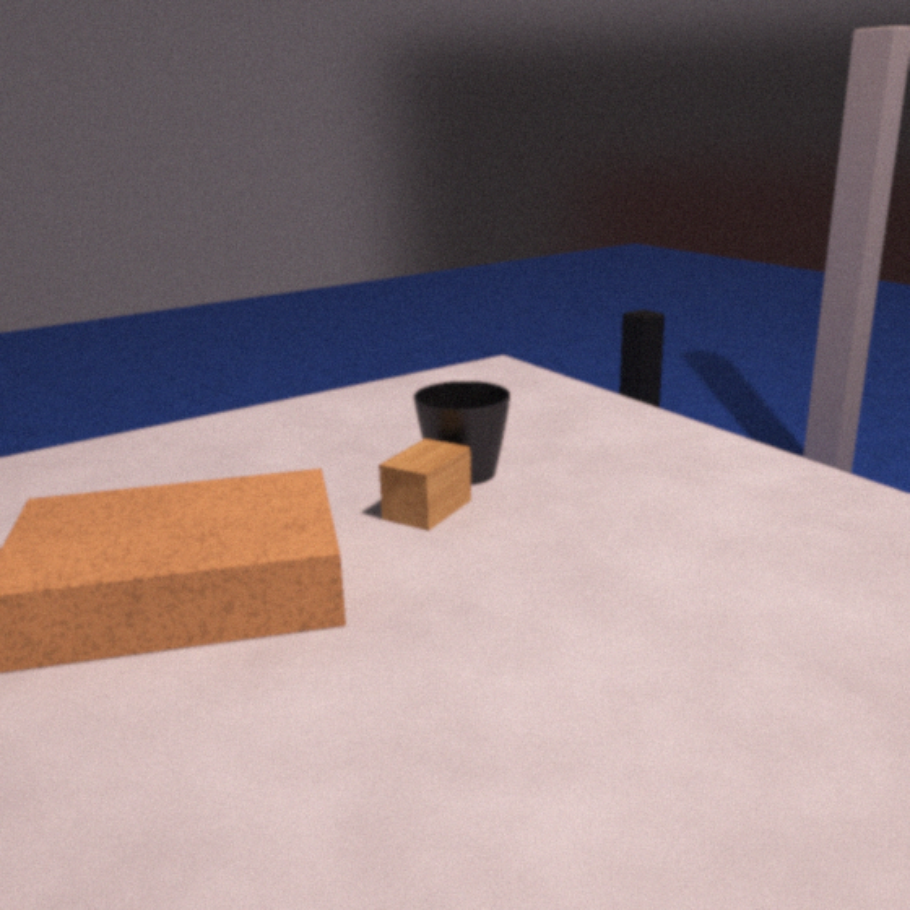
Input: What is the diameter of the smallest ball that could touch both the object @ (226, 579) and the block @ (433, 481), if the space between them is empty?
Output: 3.1 centimetres
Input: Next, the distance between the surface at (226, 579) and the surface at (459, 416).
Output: 18.6 centimetres
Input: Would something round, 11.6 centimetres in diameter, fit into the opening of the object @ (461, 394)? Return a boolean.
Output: False
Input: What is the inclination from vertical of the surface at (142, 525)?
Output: 90 degrees
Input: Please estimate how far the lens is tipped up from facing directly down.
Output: 69 degrees
